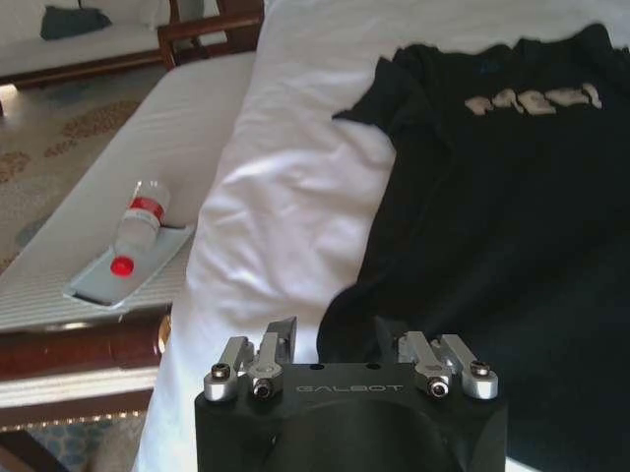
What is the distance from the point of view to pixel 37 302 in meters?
0.623

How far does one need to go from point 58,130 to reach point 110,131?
48.8cm

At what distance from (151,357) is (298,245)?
0.575 feet

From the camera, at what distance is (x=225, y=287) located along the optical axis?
0.340 meters

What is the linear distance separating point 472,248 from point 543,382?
113mm

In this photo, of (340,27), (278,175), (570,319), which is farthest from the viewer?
(340,27)

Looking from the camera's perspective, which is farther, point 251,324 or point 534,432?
point 251,324

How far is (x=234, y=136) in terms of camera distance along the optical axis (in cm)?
58.4

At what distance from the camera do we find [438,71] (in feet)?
1.881

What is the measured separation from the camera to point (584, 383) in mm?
244

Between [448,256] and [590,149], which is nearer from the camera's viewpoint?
[448,256]

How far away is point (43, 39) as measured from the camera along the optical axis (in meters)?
3.062

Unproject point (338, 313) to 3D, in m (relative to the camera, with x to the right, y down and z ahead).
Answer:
(0.016, 0.055, 0.297)

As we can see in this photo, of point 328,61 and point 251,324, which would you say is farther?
point 328,61

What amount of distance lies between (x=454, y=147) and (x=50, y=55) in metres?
3.384

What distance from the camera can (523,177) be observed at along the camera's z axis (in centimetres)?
37.4

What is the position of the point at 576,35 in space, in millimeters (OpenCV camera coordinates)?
(418, -332, 621)

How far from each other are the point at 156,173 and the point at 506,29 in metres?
0.790

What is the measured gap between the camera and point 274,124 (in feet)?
1.847

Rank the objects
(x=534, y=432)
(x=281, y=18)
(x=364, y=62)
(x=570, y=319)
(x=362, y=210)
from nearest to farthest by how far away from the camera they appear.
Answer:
(x=534, y=432), (x=570, y=319), (x=362, y=210), (x=364, y=62), (x=281, y=18)

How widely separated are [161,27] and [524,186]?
67.08 inches

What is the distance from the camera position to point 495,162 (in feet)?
1.302

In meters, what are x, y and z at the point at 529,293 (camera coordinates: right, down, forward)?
(0.154, 0.038, 0.279)
